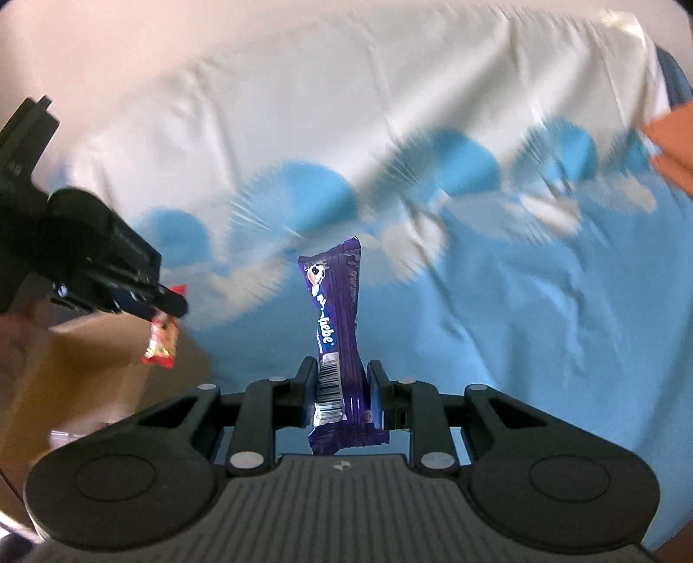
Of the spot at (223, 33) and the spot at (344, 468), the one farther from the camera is the spot at (223, 33).
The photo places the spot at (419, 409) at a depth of 78 mm.
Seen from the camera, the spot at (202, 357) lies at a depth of 426 mm.
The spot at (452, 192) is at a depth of 577 mm.
